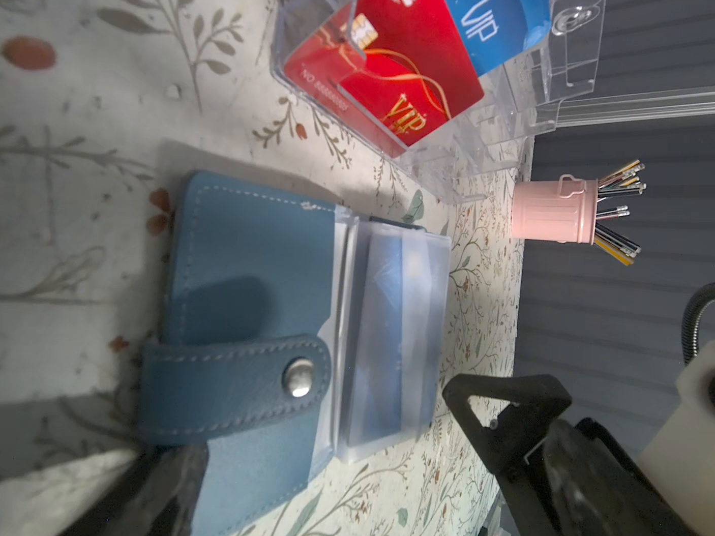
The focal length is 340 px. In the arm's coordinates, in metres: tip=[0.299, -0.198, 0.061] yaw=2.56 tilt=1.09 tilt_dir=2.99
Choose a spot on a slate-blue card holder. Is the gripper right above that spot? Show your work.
Slate-blue card holder: pixel (244, 278)
Spot straight below the gripper: (249, 397)
Offset right in the picture ≈ -0.011 m
Offset up in the picture ≈ 0.042 m
Picture right, in the arm's axes = (cos(yaw), sin(yaw)) = (cos(2.56), sin(2.56)) = (-0.836, 0.549)
Picture up, in the arm's axes = (-sin(yaw), cos(yaw)) = (-0.549, -0.836)
Move = offset right × picture right + offset up × picture up = -0.011 × (-0.836, 0.549) + 0.042 × (-0.549, -0.836) = (-0.014, -0.041) m
Goal = tip + move = (0.299, -0.198) + (-0.014, -0.041) = (0.285, -0.239) m
Length of the move = √((-0.014)² + (-0.041)²) = 0.043 m
Lined up (within 0.02 m)? 0.043 ≥ 0.02, so no
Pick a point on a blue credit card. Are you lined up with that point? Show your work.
Blue credit card: pixel (507, 16)
Spot straight below the gripper: (249, 397)
Offset right in the picture ≈ 0.078 m
Offset up in the picture ≈ 0.134 m
Picture right, in the arm's axes = (cos(yaw), sin(yaw)) = (cos(2.56), sin(2.56)) = (-0.836, 0.549)
Picture up, in the arm's axes = (-sin(yaw), cos(yaw)) = (-0.549, -0.836)
Move = offset right × picture right + offset up × picture up = 0.078 × (-0.836, 0.549) + 0.134 × (-0.549, -0.836) = (-0.139, -0.069) m
Goal = tip + move = (0.299, -0.198) + (-0.139, -0.069) = (0.160, -0.267) m
Length of the move = √((-0.139)² + (-0.069)²) = 0.155 m
Lined up (within 0.02 m)? 0.155 ≥ 0.02, so no
